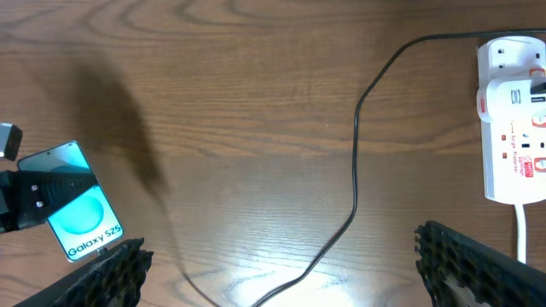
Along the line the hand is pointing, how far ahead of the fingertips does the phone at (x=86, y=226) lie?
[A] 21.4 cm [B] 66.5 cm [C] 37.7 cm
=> A
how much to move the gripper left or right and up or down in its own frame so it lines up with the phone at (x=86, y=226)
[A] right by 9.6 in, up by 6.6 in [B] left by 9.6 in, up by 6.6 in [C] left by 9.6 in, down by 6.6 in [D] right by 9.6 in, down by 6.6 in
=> C
